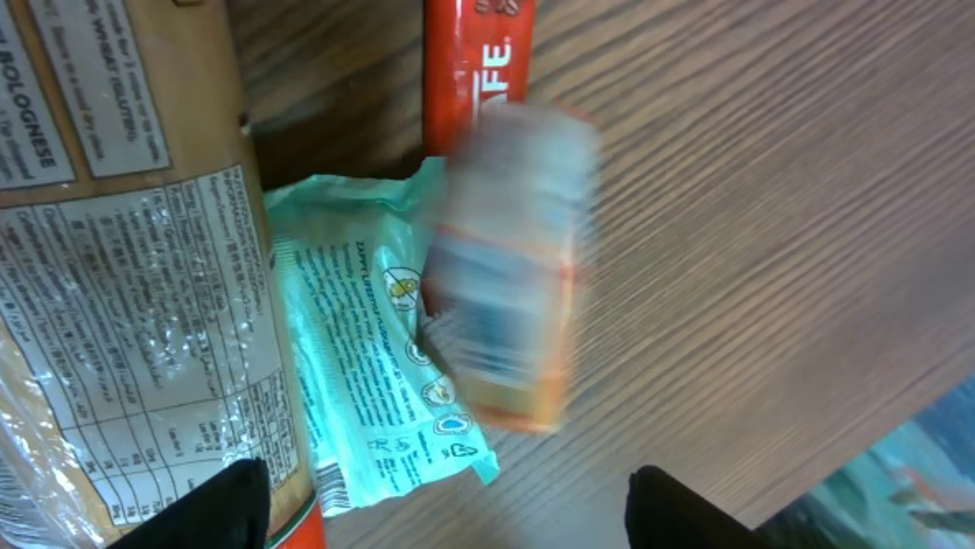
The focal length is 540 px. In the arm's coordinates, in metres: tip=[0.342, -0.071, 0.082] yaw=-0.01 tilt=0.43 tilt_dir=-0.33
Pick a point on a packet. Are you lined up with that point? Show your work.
Packet: at (394, 434)
Spot straight below the gripper: (366, 328)
Gap right in the image ≈ 0.004 m
Gap up in the image ≈ -0.040 m
Image right, in the arm's axes = (cos(yaw), sin(yaw)) = (cos(-0.01), sin(-0.01)) = (1.000, -0.010)
Image up, in the arm's axes = (-sin(yaw), cos(yaw)) = (0.010, 1.000)
Move = gap right × image right + gap up × image up = 0.004 × (1.000, -0.010) + (-0.040) × (0.010, 1.000) = (0.004, -0.040) m
Target = tip + move = (0.342, -0.071) + (0.004, -0.040) = (0.346, -0.111) m
Distance to move = √(0.004² + (-0.040)²) = 0.040 m
Lined up (within 0.02 m)? 0.040 ≥ 0.02, so no
